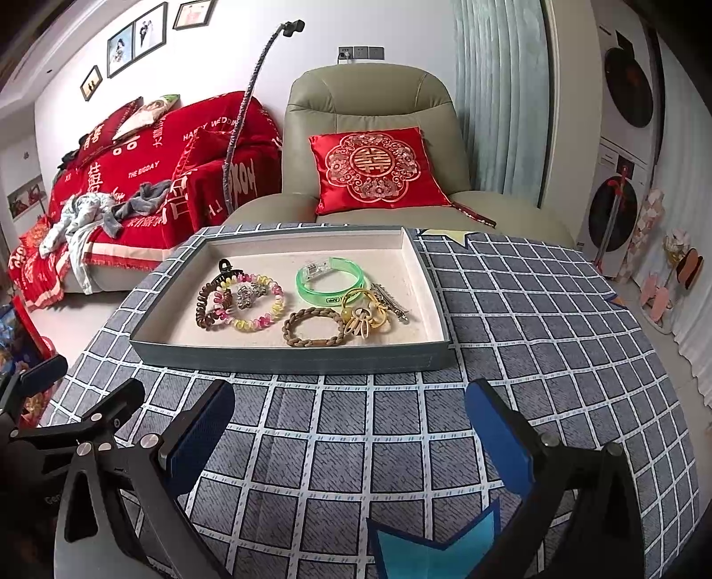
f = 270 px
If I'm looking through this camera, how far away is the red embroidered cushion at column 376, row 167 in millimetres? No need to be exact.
I'd say 789 mm.

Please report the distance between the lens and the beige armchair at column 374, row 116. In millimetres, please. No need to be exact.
925 mm, roughly.

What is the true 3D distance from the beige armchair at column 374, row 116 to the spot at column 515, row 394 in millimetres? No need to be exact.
It's about 1118 mm.

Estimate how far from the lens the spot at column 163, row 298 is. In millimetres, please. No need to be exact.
The depth is 262 mm.

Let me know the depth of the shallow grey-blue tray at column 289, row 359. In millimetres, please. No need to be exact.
Roughly 202 mm.

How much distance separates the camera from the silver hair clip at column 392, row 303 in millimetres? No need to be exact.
The silver hair clip at column 392, row 303 sits about 268 mm away.

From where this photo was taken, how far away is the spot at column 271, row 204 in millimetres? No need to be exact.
I'd say 735 mm.

